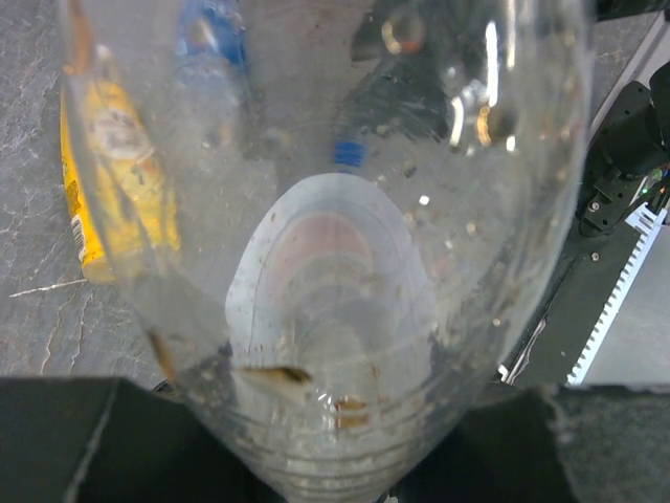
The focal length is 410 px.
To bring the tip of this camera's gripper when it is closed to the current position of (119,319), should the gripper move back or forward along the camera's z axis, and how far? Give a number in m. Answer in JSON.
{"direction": "forward", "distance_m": 0.199}

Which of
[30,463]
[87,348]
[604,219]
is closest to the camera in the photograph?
[30,463]

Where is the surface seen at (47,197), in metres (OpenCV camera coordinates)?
(-0.260, -0.049, 0.360)

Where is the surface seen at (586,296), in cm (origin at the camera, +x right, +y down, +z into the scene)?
(25.5, 4.5, 42.2)

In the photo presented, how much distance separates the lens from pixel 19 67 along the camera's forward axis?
1.248ft

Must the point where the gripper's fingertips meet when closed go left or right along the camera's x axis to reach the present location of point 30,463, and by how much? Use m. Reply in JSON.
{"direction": "left", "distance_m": 0.021}

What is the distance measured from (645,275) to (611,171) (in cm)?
11.8

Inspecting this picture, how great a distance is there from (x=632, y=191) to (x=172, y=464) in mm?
541

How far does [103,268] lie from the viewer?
308 mm

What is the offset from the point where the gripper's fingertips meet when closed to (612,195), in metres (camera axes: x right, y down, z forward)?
(0.295, -0.081, 0.289)

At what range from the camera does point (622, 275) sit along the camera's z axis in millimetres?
435

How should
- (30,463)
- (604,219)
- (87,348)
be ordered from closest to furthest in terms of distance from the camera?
(30,463)
(87,348)
(604,219)

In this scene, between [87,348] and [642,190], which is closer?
[87,348]

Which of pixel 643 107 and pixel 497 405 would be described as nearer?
pixel 497 405

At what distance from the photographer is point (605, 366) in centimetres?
41.0

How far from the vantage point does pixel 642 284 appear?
43.8 centimetres

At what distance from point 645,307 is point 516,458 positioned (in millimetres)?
509

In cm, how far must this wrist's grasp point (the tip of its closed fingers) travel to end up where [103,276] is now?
25.2

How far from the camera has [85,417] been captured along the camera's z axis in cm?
3.2

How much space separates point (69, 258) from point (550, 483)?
1.341 feet

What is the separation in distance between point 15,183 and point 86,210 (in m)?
0.111

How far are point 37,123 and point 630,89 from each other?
611mm

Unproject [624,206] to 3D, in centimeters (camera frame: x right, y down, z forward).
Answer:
(30.8, -5.0, 44.2)

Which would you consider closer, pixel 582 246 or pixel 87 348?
pixel 87 348

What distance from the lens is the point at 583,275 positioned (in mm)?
427

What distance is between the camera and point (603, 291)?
0.426 metres

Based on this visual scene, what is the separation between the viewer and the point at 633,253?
44.3cm
